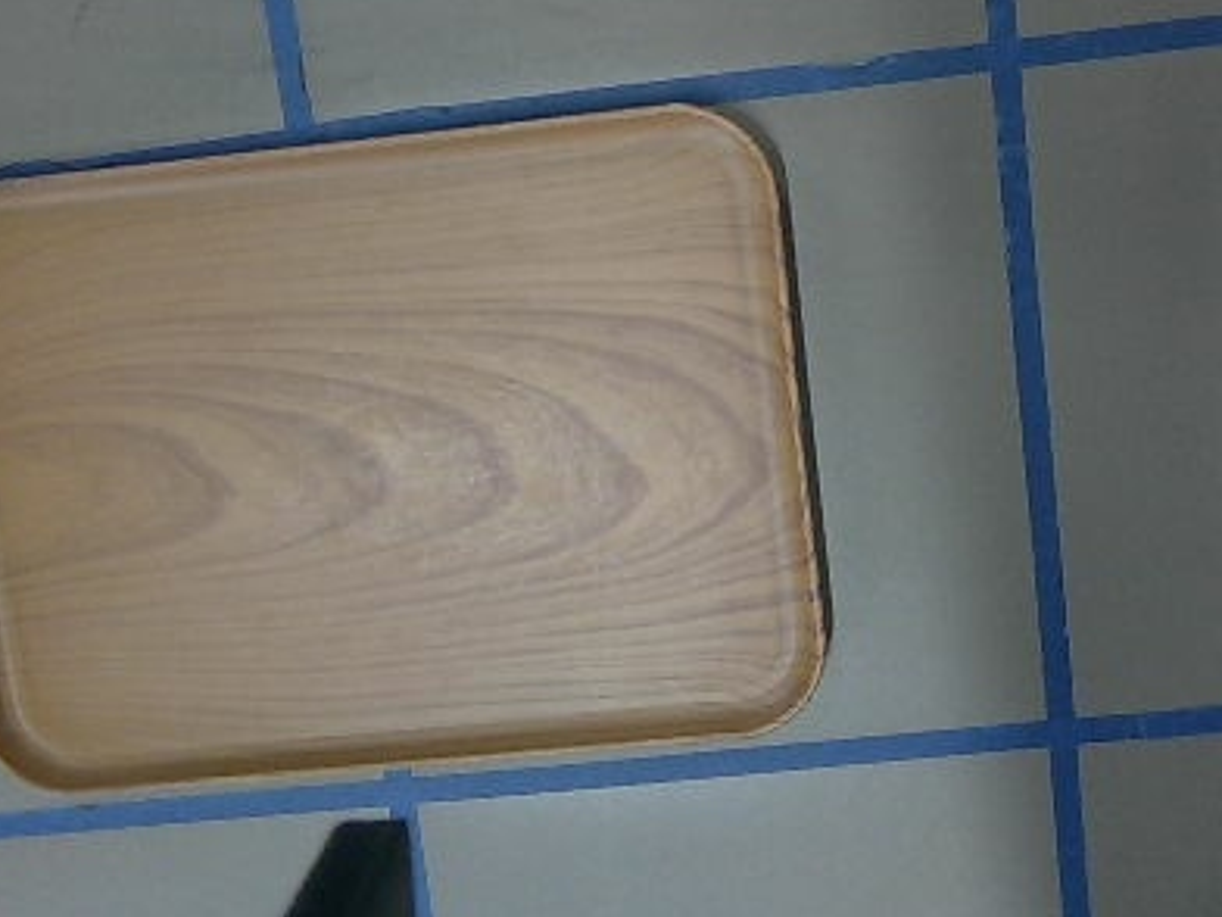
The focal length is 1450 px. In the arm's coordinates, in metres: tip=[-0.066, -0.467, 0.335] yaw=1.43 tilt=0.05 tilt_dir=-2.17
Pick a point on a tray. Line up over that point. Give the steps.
Tray: pixel (372, 450)
Spot straight below the gripper: (815, 403)
Gap right in the picture ≈ -0.157 m
Gap up in the picture ≈ -0.015 m
Picture right, in the arm's axes = (cos(yaw), sin(yaw)) = (cos(1.43), sin(1.43)) = (0.140, 0.990)
Picture up, in the arm's axes = (-sin(yaw), cos(yaw)) = (-0.990, 0.140)
Move = gap right × picture right + gap up × picture up = -0.157 × (0.140, 0.990) + (-0.015) × (-0.990, 0.140) = (-0.007, -0.158) m
Target = tip + move = (-0.066, -0.467) + (-0.007, -0.158) = (-0.073, -0.625) m
Length of the move = √((-0.007)² + (-0.158)²) = 0.158 m
Already lined up (within 0.02 m)? 0.158 ≥ 0.02, so no
